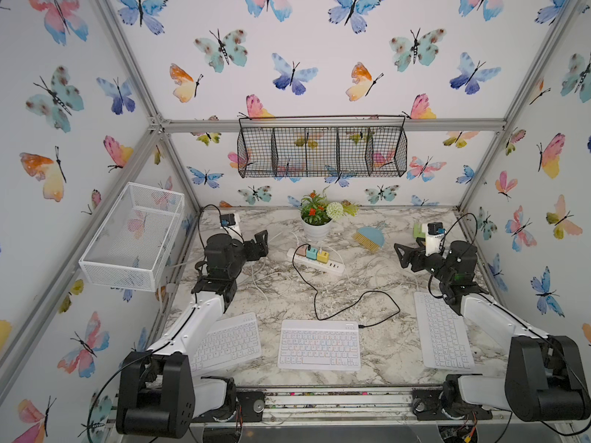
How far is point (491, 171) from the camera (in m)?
1.082
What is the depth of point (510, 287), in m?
1.003
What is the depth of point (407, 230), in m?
1.160
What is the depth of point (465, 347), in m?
0.851
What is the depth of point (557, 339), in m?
0.447
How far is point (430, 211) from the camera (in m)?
1.230
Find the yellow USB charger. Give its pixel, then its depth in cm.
(323, 257), 99.3 cm
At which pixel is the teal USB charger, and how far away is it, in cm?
(311, 254), 100.2 cm
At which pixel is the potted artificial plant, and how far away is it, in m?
(317, 215), 1.006 m
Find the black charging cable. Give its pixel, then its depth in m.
(398, 306), 0.941 m
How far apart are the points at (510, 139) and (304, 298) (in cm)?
90.5
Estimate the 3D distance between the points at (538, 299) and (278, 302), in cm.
81.1
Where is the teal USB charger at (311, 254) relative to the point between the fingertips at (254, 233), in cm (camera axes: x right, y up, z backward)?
17.3, -7.4, -15.2
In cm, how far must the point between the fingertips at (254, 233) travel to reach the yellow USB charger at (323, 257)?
27.1
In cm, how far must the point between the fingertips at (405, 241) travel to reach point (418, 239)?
4.6
